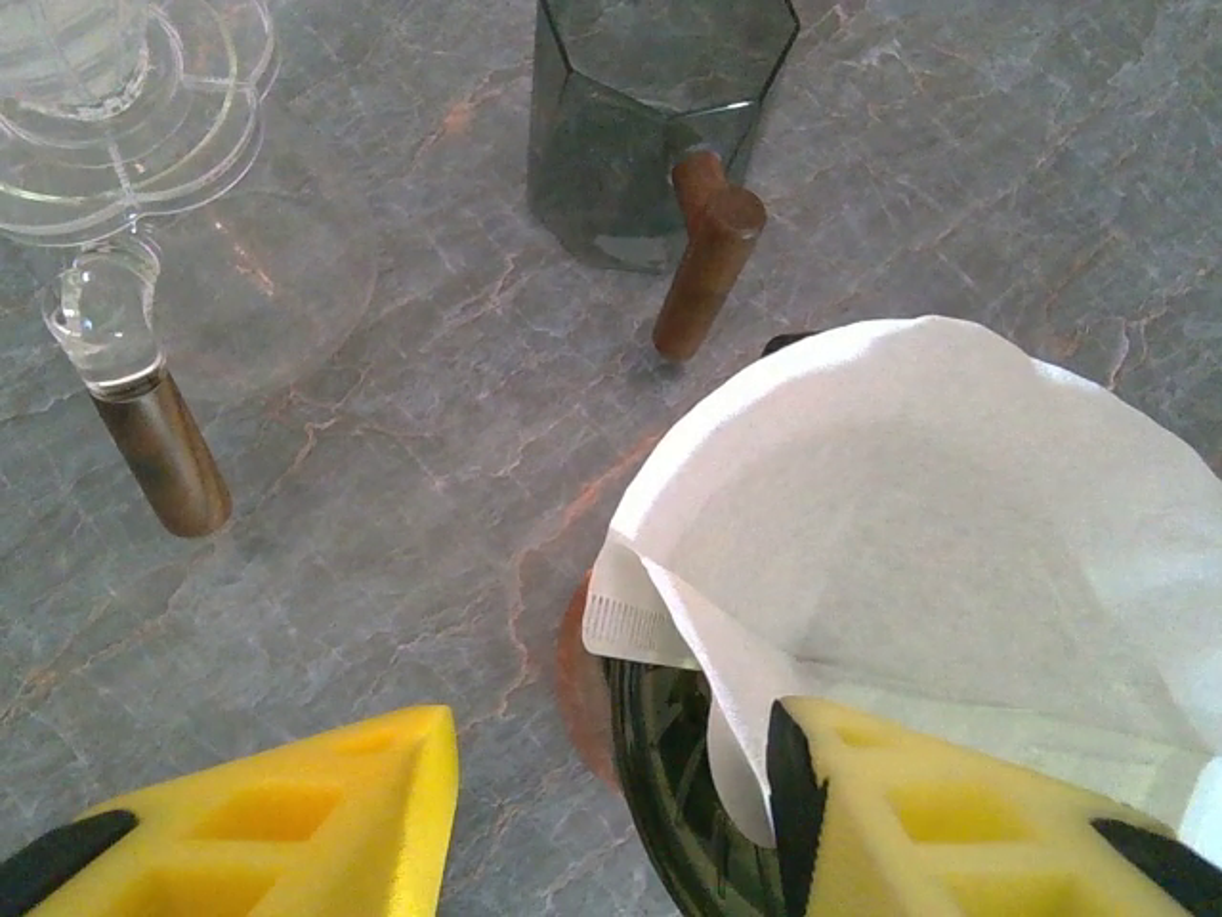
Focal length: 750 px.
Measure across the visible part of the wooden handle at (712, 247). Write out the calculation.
Actual size ≈ 6.2 cm
Opposite edges: (702, 342), (722, 169)
Size in pixels = √((722 − 702)² + (342 − 169)²) = 174 px
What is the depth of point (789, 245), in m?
0.33
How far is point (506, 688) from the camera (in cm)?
27.2
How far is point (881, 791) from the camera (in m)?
0.07
